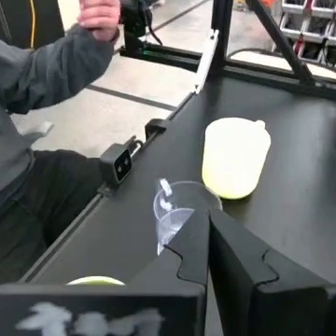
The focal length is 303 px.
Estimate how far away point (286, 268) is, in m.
0.063
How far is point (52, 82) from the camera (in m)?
0.643
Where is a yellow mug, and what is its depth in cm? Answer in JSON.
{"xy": [236, 156], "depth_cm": 37.9}
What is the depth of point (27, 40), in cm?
229.2
